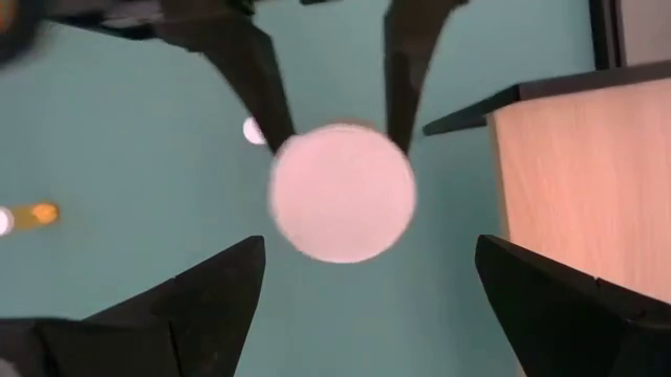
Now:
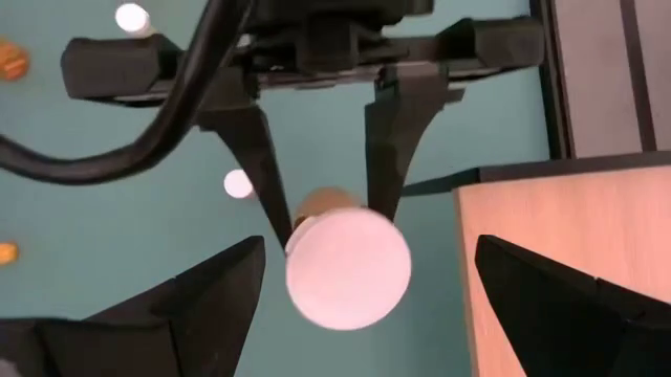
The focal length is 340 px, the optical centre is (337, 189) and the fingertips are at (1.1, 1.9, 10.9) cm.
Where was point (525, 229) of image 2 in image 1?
[573, 155]
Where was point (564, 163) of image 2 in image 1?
[616, 73]
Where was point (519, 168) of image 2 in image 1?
[564, 81]
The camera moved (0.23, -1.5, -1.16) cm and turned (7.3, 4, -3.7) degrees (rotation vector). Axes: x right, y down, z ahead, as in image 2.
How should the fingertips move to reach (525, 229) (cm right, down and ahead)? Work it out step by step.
In image 1: (573, 155)
Lens distortion: small, but the parallax is too slight for a reliable depth
Estimated depth: about 24.9 cm
Right of the camera = (x - centre x) * depth / focal length = (525 - 337) * 24.9 / 340 = 13.8 cm
Down from the camera = (y - centre y) * depth / focal length = (229 - 189) * 24.9 / 340 = 2.9 cm
From the fingertips = (right, down, depth) - fingertips = (13.8, 2.9, 24.9) - (1.1, 1.9, 10.9) = (12.7, 1.0, 14.0) cm
If I closed now, would that point be between the fingertips? no
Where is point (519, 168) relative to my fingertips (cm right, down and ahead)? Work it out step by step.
In image 1: (564, 81)
Lens distortion: small
With the camera's turn undone = (564, 81) rotated by (-7.3, -4, 3.7) degrees = (530, 143)
Parallax in y = 143 - 168 = -25 px
Pixels from centre = 143 - 189 = -46 px
Depth = (focal length * move down - pixels from centre * move ahead) / parallax = (340 * (-1.5) - (-46) * (-1.16)) / (-25) = (-510 - 53.36) / (-25) = -563.36 / (-25) = 22.5 cm
Right of the camera: about 12.2 cm
Down from the camera: about -1.5 cm
From the fingertips = (right, down, depth) - fingertips = (12.2, -1.5, 22.5) - (1.1, 1.9, 10.9) = (11.1, -3.4, 11.6) cm
If I closed now, would that point be between the fingertips? no
